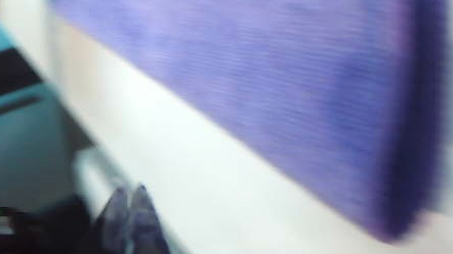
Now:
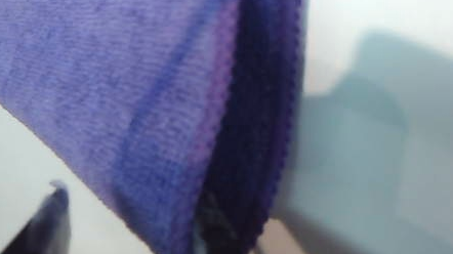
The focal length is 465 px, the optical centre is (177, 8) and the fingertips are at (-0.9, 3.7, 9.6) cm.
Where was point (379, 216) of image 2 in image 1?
out of view
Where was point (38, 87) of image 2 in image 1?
[209, 75]
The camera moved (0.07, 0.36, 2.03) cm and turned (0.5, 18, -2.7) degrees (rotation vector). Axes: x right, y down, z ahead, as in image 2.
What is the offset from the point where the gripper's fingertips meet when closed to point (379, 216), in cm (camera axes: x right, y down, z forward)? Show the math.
Match in image 1: out of view, so can't triangulate
Depth by eye ≈ 9.9 cm
Right of the camera = (x - centre x) * depth / focal length = (379 - 177) * 9.9 / 465 = 4.3 cm
Down from the camera = (y - centre y) * depth / focal length = (216 - 8) * 9.9 / 465 = 4.4 cm
Offset = (right, down, depth) - fingertips = (4.3, 4.4, 9.9) - (-0.9, 3.7, 9.6) = (5.2, 0.7, 0.3) cm
Is that point where the fingertips would close? no
